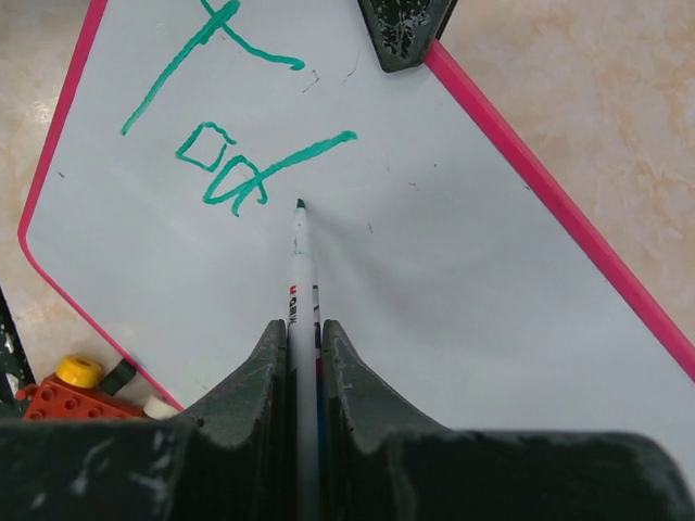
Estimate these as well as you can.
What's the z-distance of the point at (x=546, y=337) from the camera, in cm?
About 17.4 cm from the camera.
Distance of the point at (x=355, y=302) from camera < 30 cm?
Yep
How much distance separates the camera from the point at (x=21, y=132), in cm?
I'd say 31.9 cm.
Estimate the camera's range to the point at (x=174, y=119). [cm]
The depth is 18.7 cm.
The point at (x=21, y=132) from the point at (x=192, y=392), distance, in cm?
About 22.1 cm, straight-line.
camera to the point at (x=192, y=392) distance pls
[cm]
Maybe 29.7 cm.
